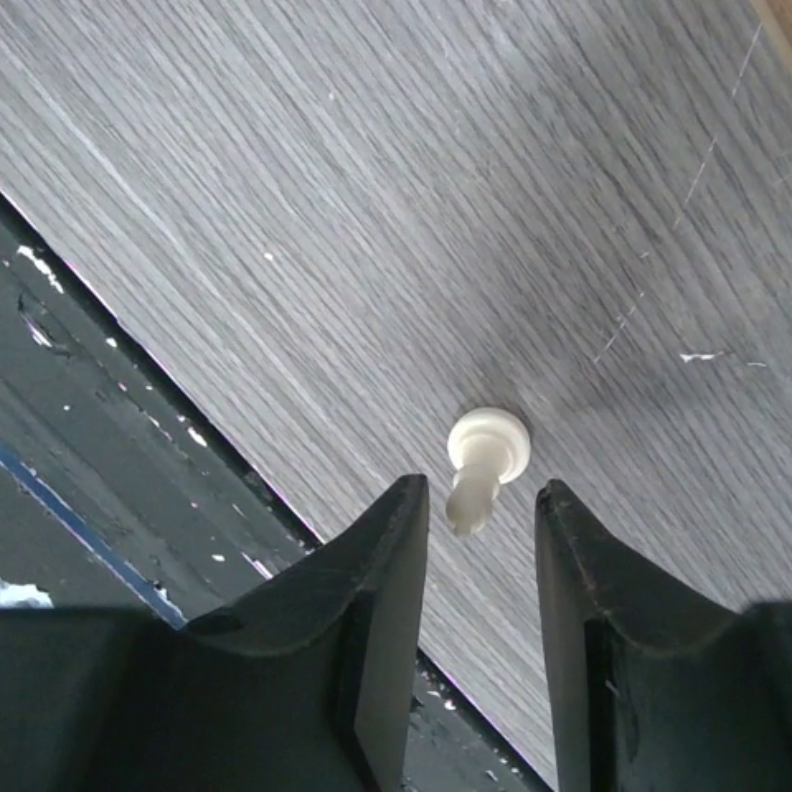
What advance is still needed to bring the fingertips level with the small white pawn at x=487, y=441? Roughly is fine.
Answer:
2 centimetres ahead.
